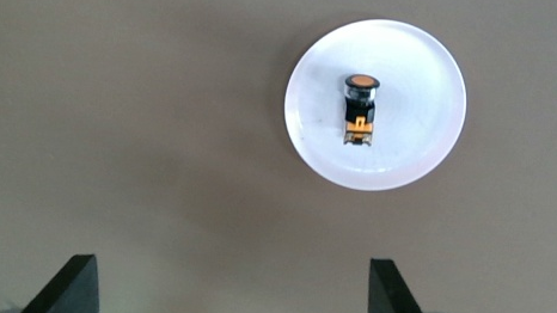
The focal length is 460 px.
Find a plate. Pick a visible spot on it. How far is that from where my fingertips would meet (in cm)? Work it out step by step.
Where the fingertips would meet: pixel (237, 269), depth ≈ 16.4 cm
Plate: pixel (421, 104), depth ≈ 48.7 cm
Ahead = object depth − fingertip depth = 48.7 − 16.4 = 32.3 cm
Right of the fingertips ≈ 17.2 cm
Down from the fingertips ≈ -5.6 cm
Straight-line distance = √(ahead² + right² + down²) = √(32.3² + 17.2² + (-5.6)²) = 37.0 cm
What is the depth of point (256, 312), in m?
0.59
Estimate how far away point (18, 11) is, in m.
0.50
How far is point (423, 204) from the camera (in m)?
0.53
